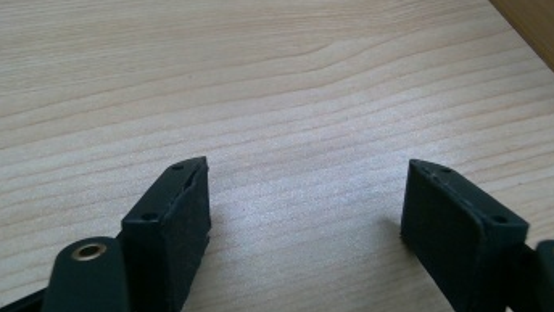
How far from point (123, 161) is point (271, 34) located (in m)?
0.082

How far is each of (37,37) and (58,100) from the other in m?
0.041

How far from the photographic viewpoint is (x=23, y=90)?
5.31 inches

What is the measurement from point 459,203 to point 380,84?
79mm

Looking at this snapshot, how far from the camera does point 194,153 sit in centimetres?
12.1

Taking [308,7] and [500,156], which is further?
[308,7]

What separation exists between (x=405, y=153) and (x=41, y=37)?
15.8 cm

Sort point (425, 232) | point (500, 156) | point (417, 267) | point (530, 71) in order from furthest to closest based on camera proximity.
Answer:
point (530, 71), point (500, 156), point (417, 267), point (425, 232)

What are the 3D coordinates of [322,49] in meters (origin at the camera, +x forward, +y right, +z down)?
(0.148, 0.019, -0.045)

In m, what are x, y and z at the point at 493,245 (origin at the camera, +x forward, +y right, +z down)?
(0.063, 0.039, 0.016)

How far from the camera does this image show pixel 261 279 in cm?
9.9

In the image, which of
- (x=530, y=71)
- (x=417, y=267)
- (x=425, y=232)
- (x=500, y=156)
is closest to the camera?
(x=425, y=232)

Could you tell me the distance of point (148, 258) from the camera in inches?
2.54

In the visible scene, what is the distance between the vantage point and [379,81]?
0.457 feet

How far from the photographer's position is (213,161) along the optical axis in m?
0.119

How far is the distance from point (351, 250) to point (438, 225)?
0.109ft

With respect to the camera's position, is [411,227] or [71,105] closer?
[411,227]

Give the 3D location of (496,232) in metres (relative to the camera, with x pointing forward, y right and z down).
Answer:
(0.062, 0.039, 0.014)

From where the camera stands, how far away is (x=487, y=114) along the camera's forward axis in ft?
0.429

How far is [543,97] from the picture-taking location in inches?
5.35

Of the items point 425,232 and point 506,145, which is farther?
point 506,145

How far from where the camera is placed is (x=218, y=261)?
0.102m

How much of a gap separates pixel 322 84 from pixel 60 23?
0.120 meters
